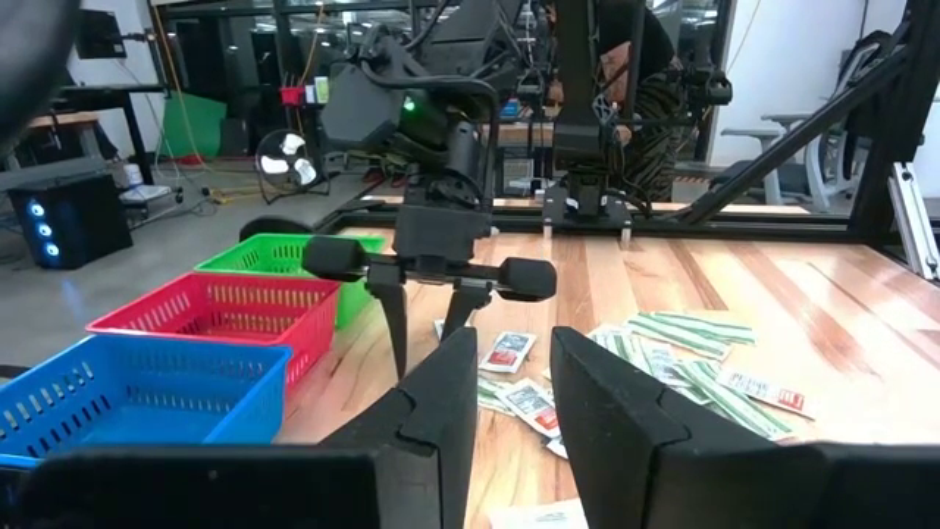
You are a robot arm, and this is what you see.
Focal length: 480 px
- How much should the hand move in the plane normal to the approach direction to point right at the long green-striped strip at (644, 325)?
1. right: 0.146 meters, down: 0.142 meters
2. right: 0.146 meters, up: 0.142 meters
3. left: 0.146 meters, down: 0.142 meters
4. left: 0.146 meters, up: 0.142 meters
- 1
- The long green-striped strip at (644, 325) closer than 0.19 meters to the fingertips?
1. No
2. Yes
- 1
